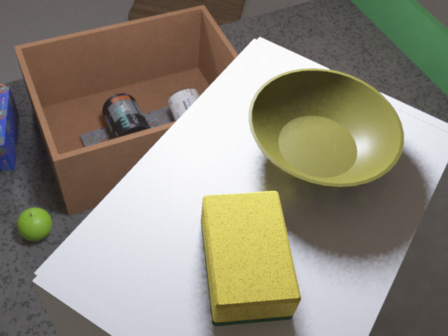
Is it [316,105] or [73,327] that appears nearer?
[73,327]

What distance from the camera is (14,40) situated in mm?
2656

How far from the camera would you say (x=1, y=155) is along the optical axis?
3.299 ft

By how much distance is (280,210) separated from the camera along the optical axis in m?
0.391

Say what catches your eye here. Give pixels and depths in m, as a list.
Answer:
- can (124,115): 1.042 m

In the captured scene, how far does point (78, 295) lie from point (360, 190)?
0.240 m

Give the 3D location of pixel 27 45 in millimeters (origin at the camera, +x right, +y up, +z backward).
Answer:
(-380, 238, -1033)

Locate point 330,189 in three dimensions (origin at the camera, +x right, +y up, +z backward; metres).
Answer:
(0.090, -0.018, -0.448)

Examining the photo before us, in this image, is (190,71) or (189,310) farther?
(190,71)

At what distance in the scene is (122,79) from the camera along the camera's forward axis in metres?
1.201

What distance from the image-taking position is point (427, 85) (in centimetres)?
130.7

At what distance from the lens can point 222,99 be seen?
50.1cm

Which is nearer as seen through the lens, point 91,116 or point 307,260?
point 307,260

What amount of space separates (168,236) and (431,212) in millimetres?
324

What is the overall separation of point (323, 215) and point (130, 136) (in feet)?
1.806

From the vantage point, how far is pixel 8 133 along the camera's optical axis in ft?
3.382

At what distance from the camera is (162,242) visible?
15.96 inches

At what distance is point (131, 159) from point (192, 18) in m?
0.378
